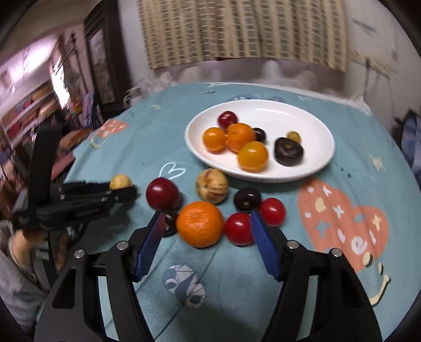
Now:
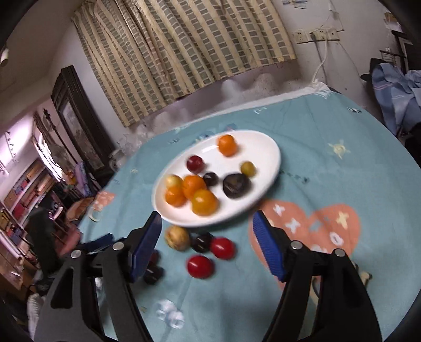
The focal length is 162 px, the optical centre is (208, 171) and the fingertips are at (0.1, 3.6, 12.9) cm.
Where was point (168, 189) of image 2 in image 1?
[210, 130]
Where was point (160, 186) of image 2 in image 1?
[194, 125]
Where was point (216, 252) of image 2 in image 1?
[266, 212]
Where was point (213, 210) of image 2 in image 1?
[262, 167]
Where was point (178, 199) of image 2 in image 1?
[218, 144]
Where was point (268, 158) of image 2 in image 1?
[322, 140]
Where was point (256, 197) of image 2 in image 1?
[309, 171]
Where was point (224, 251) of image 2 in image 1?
[276, 214]
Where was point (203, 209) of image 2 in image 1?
[253, 162]
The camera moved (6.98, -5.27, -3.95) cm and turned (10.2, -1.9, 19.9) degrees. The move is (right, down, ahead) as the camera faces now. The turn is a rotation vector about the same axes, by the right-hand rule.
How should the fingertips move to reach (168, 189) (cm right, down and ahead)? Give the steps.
Same point in image 1: (210, 130)
Lens distortion: small
Without the rotation = (210, 130) rotated by (-10.2, 1.9, -19.9) degrees = (206, 160)
Disparity in x = 206 − 168 = 38 px
Pixels from centre = 206 − 208 = -2 px
Depth = (focal length × move right − pixels from centre × move ahead) / disparity = (162 × 6.98 − (-2) × (-3.95)) / 38 = (1130.76 − 7.9) / 38 = 1122.86 / 38 = 29.5 cm
Right of the camera = (x − centre x) × depth / focal length = (168 − 208) × 29.5 / 162 = -7.3 cm
Down from the camera = (y − centre y) × depth / focal length = (189 − 171) × 29.5 / 162 = 3.3 cm
From the fingertips = (right, down, depth) − fingertips = (-7.3, 3.3, 29.5) − (0.1, 3.6, 12.9) = (-7.4, -0.3, 16.6) cm
Would closing now pinch that exact spot? no
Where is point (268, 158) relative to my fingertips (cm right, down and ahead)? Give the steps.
Same point in image 1: (322, 140)
Lens distortion: too large to triangulate
Depth by eye ≈ 27.1 cm
Right of the camera ≈ 10.6 cm
Down from the camera ≈ -2.4 cm
From the fingertips = (right, down, depth) − fingertips = (10.6, -2.4, 27.1) − (0.1, 3.6, 12.9) = (10.5, -6.0, 14.2) cm
Would closing now pinch that exact spot? no
